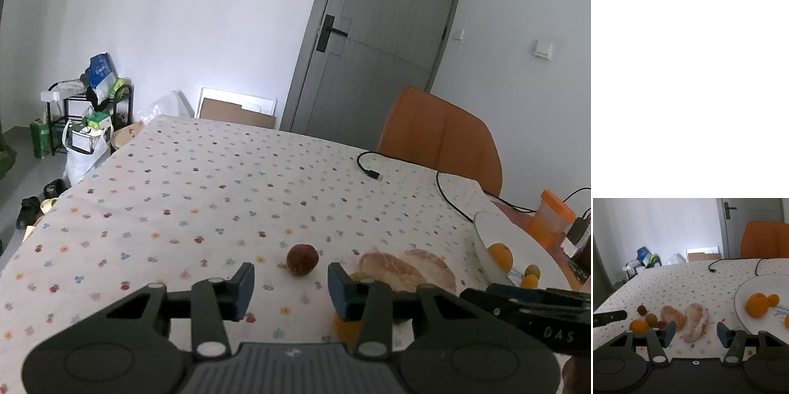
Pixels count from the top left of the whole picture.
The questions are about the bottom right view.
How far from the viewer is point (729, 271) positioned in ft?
1.201

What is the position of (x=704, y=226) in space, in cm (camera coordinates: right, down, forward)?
(15.9, -88.8, 139.6)

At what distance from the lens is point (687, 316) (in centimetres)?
22.3

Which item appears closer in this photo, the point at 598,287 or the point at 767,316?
the point at 767,316

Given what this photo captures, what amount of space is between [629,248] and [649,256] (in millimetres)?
506

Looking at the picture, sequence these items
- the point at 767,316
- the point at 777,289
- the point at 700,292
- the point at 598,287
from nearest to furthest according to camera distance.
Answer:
the point at 767,316, the point at 777,289, the point at 700,292, the point at 598,287

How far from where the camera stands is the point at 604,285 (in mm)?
2152

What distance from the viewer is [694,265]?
463 millimetres

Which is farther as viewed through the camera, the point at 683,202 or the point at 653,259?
the point at 653,259

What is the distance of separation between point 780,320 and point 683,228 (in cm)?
163.3

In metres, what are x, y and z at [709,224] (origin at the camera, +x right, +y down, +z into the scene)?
(0.226, -0.903, 1.366)

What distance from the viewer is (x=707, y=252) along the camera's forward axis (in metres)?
1.563

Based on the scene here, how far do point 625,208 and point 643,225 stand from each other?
1.743ft

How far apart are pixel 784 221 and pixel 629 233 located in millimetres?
2275

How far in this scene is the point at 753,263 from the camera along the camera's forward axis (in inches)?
14.99

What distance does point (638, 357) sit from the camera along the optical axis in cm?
5.5

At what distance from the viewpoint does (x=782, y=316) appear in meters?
0.175
